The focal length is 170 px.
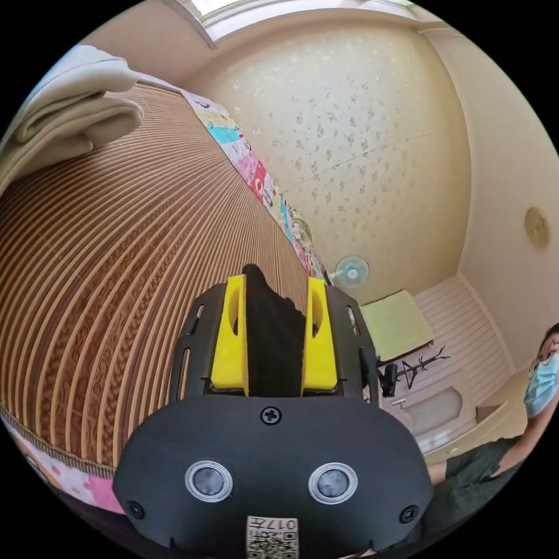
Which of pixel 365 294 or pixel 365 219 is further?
pixel 365 294

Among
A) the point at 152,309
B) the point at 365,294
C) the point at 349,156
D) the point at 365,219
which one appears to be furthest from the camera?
the point at 365,294

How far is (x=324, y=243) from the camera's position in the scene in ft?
7.434

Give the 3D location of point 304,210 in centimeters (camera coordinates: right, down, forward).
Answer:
(29.0, -80.6, 193.4)

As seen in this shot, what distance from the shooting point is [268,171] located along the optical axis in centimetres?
159.4

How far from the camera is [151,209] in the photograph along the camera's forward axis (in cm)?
23.5

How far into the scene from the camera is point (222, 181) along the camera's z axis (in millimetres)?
546

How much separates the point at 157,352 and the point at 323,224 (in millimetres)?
2173

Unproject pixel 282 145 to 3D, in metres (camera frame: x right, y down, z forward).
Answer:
(0.034, -1.318, 1.417)

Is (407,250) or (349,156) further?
(407,250)

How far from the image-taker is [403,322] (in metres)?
2.609

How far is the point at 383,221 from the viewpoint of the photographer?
2018mm

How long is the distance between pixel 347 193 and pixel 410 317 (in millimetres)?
2448

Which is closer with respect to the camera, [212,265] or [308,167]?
[212,265]

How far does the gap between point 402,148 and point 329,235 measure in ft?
4.758

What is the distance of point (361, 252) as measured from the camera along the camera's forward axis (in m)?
2.379

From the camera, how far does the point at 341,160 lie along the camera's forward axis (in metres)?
1.516

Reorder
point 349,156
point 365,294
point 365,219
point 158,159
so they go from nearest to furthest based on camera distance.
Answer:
point 158,159 < point 349,156 < point 365,219 < point 365,294

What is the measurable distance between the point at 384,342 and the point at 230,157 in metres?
3.275

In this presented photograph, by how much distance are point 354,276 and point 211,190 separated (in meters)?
2.097

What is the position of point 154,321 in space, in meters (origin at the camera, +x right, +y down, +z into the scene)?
(-0.161, 0.054, 0.187)

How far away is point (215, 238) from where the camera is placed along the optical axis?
39.7 cm

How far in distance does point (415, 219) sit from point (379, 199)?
72.8 cm
